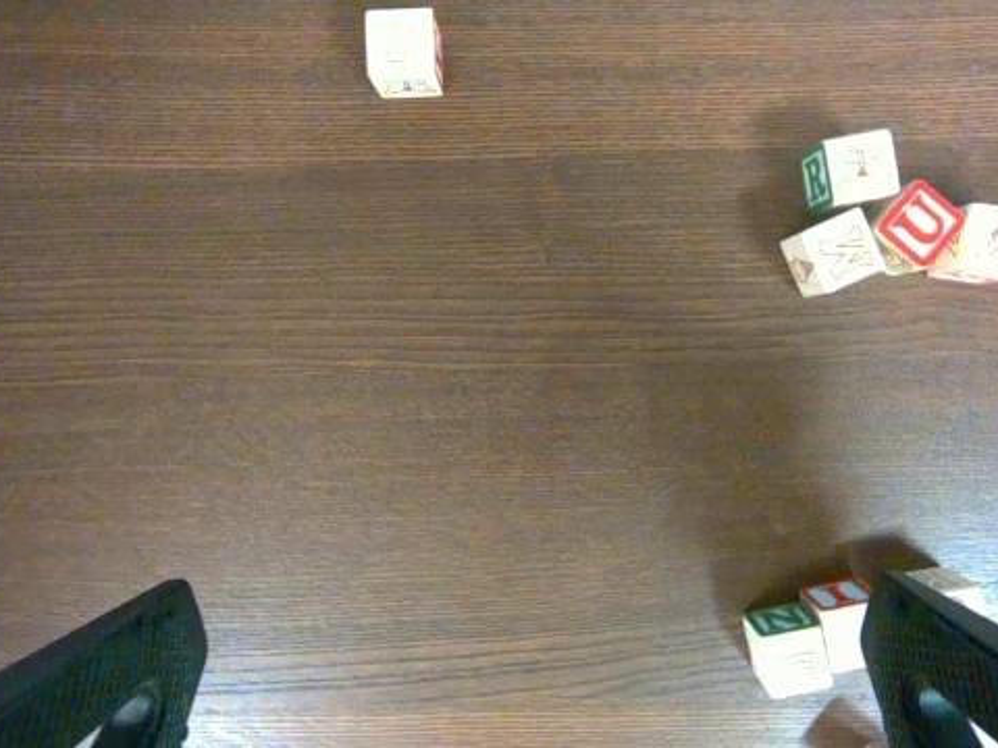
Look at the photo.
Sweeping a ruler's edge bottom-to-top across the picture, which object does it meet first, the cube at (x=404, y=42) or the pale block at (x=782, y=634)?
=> the pale block
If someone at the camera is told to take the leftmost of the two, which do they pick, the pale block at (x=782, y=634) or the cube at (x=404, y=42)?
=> the cube
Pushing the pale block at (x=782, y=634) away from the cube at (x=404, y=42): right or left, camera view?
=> right
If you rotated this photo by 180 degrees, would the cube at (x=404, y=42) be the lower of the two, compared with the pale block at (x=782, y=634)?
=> yes
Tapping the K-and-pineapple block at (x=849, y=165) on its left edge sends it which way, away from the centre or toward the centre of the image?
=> away from the centre
